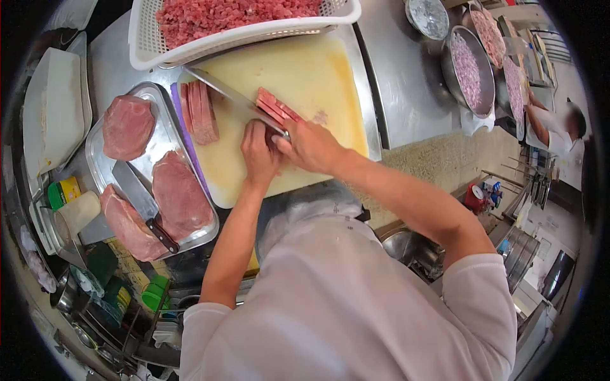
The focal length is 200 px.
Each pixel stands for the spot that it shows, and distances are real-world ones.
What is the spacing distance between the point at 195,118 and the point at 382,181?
35.6cm

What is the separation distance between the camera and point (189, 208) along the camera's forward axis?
0.414m

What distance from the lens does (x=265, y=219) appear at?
0.538 metres

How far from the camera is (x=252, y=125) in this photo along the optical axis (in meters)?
0.343

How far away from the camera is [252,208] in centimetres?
37.5

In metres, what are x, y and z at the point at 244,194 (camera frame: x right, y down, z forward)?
(-0.108, 0.020, 0.383)

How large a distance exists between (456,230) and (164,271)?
2.037 m

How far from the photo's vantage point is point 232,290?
0.989ft

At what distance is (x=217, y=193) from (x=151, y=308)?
1.852 m

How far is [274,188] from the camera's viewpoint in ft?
1.508

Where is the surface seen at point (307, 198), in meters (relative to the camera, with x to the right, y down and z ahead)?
(0.025, 0.039, 0.547)

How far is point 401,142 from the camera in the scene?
0.477 meters

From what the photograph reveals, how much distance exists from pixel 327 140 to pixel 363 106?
0.751 ft

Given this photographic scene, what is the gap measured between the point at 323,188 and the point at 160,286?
1755 mm

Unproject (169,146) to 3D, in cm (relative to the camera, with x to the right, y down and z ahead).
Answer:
(-31.7, -9.4, 39.9)

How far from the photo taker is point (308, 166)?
0.313 metres

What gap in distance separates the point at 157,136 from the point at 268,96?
11.86 inches

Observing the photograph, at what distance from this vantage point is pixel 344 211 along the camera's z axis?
506 millimetres
